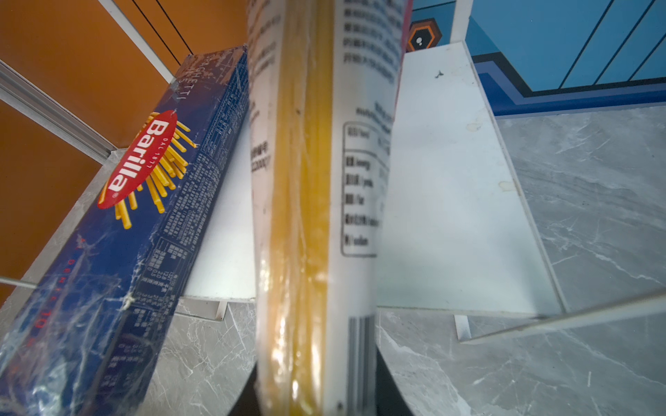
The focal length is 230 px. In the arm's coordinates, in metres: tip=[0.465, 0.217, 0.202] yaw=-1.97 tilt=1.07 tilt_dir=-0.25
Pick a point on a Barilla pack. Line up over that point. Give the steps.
Barilla pack: at (79, 350)
Spot straight below the gripper: (368, 353)
Offset right in the image ≈ -0.105 m
Offset up in the image ≈ -0.004 m
Image right, in the arm's axes = (cos(yaw), sin(yaw)) = (cos(-1.97), sin(-1.97)) = (-0.389, -0.921)
Image up, in the arm's axes = (-sin(yaw), cos(yaw)) = (0.921, -0.389)
Move = offset right × image right + offset up × image up = -0.105 × (-0.389, -0.921) + (-0.004) × (0.921, -0.389) = (0.037, 0.098) m
Goal = tip + move = (0.465, 0.217) + (0.037, 0.098) = (0.502, 0.315) m
Length of the move = √(0.037² + 0.098²) = 0.105 m
Lined up to begin with (within 0.02 m)? 0.105 ≥ 0.02, so no
